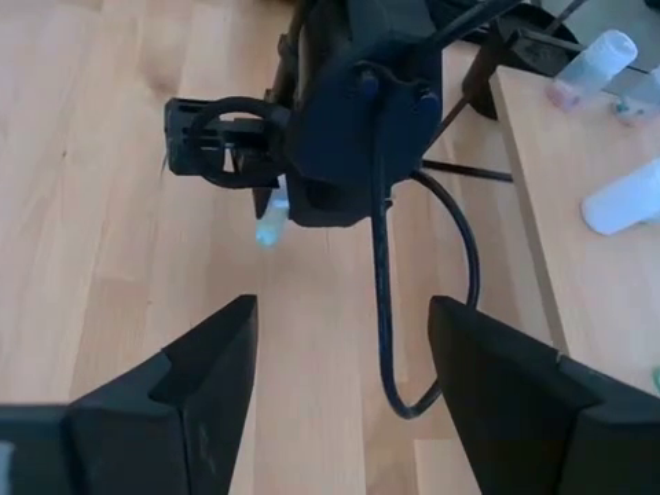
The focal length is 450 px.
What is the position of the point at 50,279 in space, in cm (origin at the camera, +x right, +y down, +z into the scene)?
(-22.6, 2.6, 34.5)

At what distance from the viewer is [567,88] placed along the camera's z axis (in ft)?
1.349

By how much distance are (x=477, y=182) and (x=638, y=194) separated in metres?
0.231

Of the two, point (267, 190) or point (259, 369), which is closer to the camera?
point (267, 190)

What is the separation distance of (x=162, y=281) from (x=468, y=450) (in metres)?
0.333

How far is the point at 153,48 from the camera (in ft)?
1.551

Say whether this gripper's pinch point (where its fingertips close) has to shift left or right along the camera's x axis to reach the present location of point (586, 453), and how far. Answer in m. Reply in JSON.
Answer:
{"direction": "right", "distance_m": 0.030}

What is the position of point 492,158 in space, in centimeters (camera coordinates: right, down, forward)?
(20.6, -11.3, 58.0)

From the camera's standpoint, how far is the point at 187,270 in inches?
15.25

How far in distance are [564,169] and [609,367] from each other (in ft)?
0.530

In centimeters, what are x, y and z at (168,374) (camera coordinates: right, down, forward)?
(-2.5, 1.9, 6.7)

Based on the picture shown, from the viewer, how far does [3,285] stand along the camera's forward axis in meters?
0.332

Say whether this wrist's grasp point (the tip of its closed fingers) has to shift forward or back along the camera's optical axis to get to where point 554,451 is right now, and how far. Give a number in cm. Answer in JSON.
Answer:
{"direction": "back", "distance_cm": 4.5}

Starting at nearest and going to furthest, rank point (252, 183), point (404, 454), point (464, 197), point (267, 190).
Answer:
point (252, 183) < point (267, 190) < point (404, 454) < point (464, 197)

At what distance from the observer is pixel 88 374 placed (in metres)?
0.328

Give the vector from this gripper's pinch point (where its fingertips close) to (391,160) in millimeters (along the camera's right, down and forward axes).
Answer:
(23, -56, 90)

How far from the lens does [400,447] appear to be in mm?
389

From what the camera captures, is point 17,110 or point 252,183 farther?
point 17,110

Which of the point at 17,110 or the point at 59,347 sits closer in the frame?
the point at 59,347

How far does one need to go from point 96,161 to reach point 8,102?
100 millimetres

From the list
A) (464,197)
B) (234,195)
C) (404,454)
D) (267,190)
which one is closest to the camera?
(267,190)

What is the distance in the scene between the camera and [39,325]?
330 millimetres

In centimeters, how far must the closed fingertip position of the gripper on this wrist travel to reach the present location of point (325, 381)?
29.7

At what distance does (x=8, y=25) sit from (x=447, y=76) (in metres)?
0.522

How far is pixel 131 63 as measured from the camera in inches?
17.92

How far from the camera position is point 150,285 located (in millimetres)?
371

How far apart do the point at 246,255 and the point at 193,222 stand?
0.058 metres
